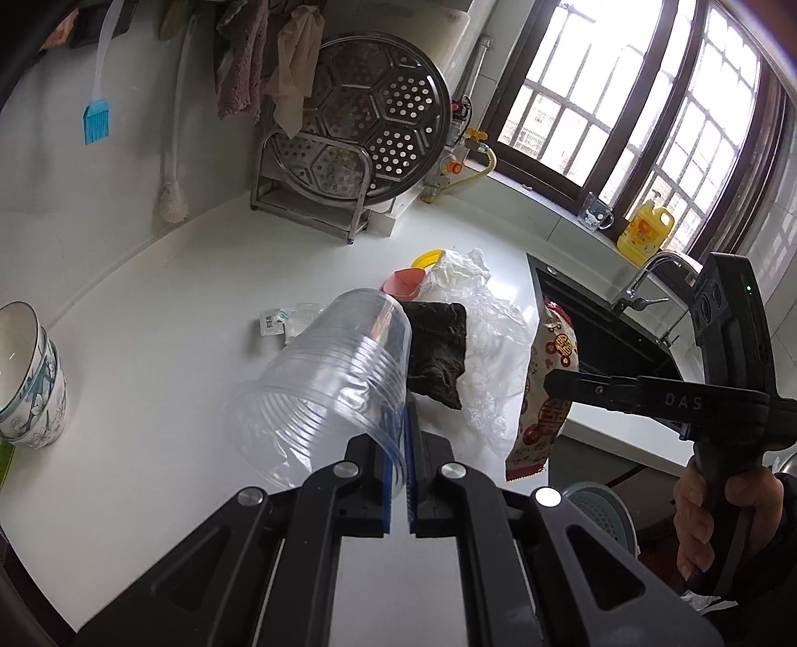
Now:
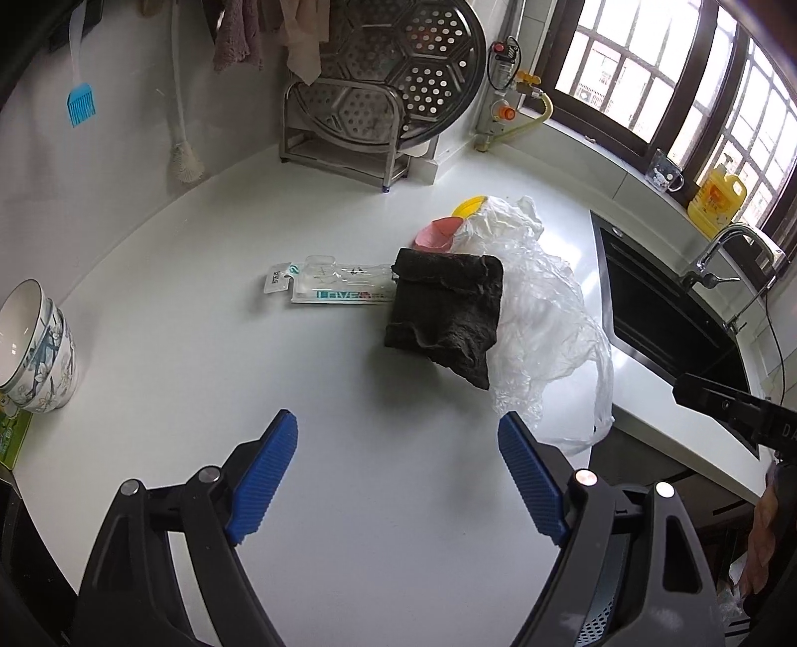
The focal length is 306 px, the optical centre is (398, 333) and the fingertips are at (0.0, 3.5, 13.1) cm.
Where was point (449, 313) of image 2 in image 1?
[428, 350]
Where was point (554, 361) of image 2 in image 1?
[511, 382]
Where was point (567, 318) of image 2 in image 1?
[519, 348]
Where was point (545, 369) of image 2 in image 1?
[504, 389]
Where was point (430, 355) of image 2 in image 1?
[410, 385]
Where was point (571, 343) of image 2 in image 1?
[524, 367]
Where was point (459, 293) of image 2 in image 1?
[434, 334]
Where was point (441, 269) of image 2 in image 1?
[418, 315]
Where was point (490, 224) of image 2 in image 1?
[448, 274]
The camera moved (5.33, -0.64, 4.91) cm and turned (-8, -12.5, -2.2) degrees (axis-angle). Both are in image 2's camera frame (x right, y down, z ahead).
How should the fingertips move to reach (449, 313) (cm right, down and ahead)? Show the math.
In image 1: (428, 350)
Lens distortion: small
With the camera's turn undone = (428, 350) rotated by (8, 12.5, 2.2) degrees = (498, 309)
Disparity in x = 498 - 449 = 49 px
Pixels from centre = 498 - 398 = 100 px
Depth = (focal length * move right - pixels from centre * move ahead) / disparity = (306 * 5.33 - 100 * 4.91) / 49 = (1630.98 - 491) / 49 = 1139.98 / 49 = 23.3 cm
Right of the camera = (x - centre x) * depth / focal length = (449 - 398) * 23.3 / 306 = 3.9 cm
Down from the camera = (y - centre y) * depth / focal length = (313 - 333) * 23.3 / 306 = -1.5 cm
Offset = (right, down, depth) - fingertips = (3.9, -1.5, 23.3) - (0.0, 3.5, 13.1) = (3.9, -5.0, 10.2) cm
Is that point where the fingertips would close? no
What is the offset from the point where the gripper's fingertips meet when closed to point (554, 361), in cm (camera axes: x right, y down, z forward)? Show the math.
In image 1: (511, 382)
Lens distortion: too large to triangulate
Estimated depth ≈ 21.9 cm
Right of the camera ≈ 12.3 cm
Down from the camera ≈ 2.3 cm
Offset = (right, down, depth) - fingertips = (12.3, 2.3, 21.9) - (0.0, 3.5, 13.1) = (12.3, -1.2, 8.8) cm
Is that point where the fingertips would close? no
